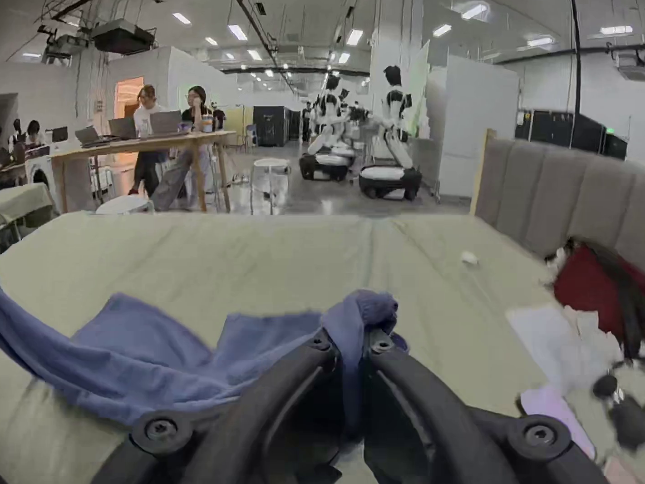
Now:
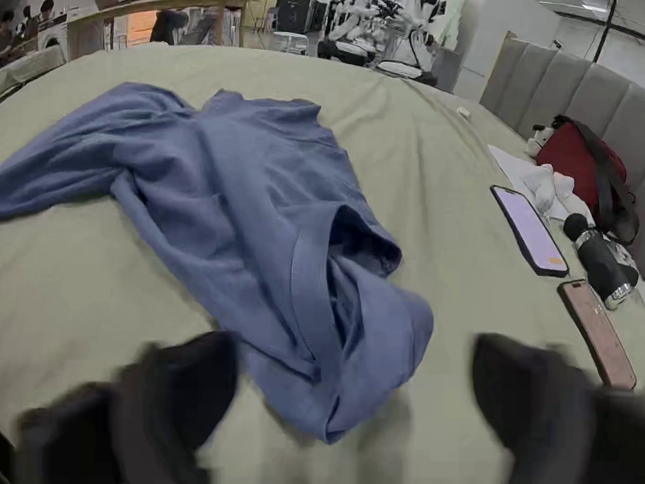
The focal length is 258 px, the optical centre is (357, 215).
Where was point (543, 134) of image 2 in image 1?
[556, 262]
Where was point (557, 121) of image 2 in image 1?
[569, 243]
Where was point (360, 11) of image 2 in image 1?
[332, 120]
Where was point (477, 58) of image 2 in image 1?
[453, 141]
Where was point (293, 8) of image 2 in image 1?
[270, 122]
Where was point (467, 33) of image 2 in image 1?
[438, 118]
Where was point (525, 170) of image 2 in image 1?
[548, 329]
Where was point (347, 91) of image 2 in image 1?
[343, 288]
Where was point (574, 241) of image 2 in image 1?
[605, 402]
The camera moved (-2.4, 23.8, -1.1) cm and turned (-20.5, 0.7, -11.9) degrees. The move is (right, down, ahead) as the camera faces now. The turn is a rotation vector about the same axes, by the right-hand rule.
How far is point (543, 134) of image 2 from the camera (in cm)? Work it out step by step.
Match in image 1: (556, 262)
Lens distortion: too large to triangulate
Depth by eye ≈ 54.7 cm
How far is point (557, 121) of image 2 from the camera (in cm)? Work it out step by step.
Match in image 1: (569, 243)
Lens distortion: too large to triangulate
Depth by eye ≈ 51.2 cm
